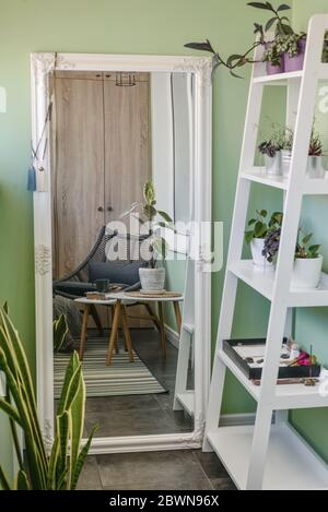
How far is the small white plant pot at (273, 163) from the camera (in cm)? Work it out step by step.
Edges: (277, 151), (277, 176)
Real size ≈ 9.6 cm
Size in pixels = 176 - 151 = 25 px
Focal length ≈ 810 px
Distance = focal length * real size / size in pixels = 810 * 9.6 / 25 = 311.0 cm
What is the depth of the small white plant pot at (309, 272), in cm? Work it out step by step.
Edges: (307, 258), (307, 288)
Real size ≈ 10.9 cm
Size in pixels = 288 - 258 = 30 px
Distance = focal length * real size / size in pixels = 810 * 10.9 / 30 = 294.3 cm
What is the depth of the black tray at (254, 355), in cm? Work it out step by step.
Edges: (232, 361), (316, 360)
Real size ≈ 31.3 cm
Size in pixels = sqrt((316 - 232)^2 + (361 - 360)^2) = 84 px
Distance = focal length * real size / size in pixels = 810 * 31.3 / 84 = 301.8 cm
